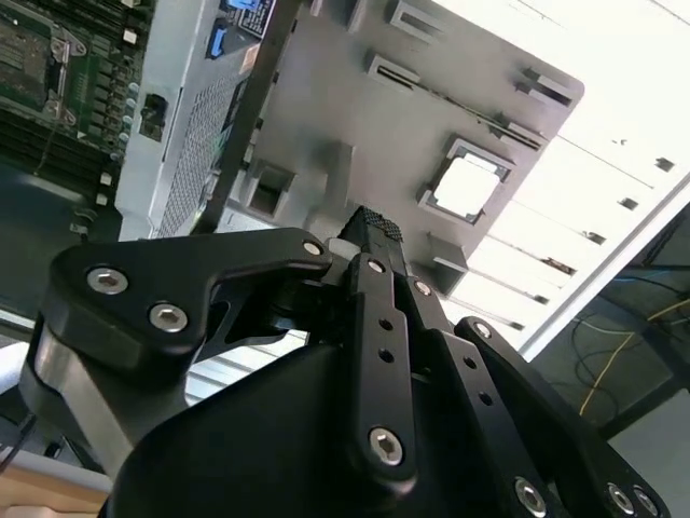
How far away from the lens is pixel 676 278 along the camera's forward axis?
1.30m

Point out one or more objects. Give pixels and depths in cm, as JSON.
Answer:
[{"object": "cpu", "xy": [467, 186], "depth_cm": 34.7}]

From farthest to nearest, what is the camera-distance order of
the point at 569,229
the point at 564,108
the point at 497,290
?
the point at 497,290
the point at 569,229
the point at 564,108

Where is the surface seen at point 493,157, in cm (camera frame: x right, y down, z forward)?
(11.9, -7.8, 33.7)

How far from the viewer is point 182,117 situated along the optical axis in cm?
19.2

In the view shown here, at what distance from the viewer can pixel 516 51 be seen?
12.11 inches

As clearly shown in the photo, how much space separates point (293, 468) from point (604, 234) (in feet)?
1.35

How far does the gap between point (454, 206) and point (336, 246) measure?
24.4 centimetres

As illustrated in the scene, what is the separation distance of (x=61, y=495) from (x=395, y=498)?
1.31 m

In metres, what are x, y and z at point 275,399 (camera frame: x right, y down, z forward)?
(-0.012, 0.025, 0.073)

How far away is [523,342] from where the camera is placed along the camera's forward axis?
0.46 m

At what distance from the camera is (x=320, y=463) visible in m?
0.07

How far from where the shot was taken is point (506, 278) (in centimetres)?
41.9

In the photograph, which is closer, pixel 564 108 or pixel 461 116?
pixel 564 108

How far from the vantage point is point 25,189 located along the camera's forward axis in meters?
0.35

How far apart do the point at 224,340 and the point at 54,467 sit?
1.37m

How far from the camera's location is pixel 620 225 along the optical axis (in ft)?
1.25

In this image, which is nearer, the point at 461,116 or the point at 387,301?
the point at 387,301
